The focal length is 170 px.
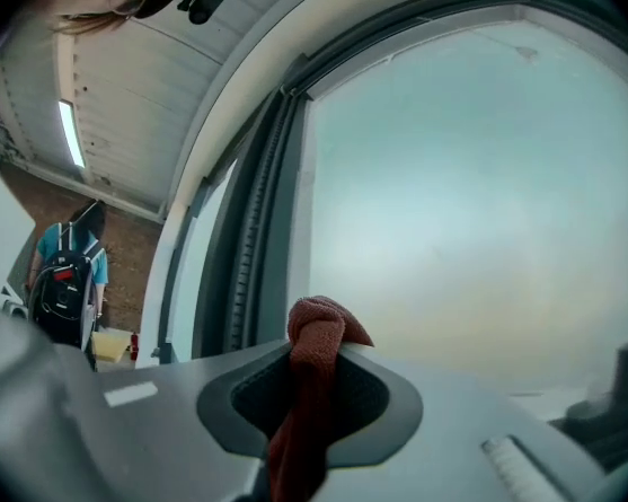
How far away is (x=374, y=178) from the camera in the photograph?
8.84 inches

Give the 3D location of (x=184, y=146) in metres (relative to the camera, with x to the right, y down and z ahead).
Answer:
(-1.364, -1.121, 1.400)

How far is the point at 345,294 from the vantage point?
0.202 metres

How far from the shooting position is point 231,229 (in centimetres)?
26.8

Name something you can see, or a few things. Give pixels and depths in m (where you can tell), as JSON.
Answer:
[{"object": "cloth", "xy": [314, 346], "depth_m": 0.080}, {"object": "backpack", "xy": [63, 278]}]

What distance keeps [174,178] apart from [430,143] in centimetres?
280.8

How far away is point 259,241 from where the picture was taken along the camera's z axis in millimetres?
260

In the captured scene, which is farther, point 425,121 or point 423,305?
point 425,121

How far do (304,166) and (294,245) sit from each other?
18.7 cm

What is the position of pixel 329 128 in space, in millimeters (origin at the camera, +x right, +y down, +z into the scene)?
(36, -285, 349)

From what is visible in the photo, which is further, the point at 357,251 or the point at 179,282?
the point at 179,282

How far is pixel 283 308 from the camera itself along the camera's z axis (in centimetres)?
25.9

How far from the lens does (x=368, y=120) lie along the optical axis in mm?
272

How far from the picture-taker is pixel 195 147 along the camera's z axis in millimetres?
1399

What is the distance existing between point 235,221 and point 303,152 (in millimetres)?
238

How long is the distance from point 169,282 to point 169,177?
58.46 inches

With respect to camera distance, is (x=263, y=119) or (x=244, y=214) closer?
(x=244, y=214)

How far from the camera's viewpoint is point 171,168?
175.6cm
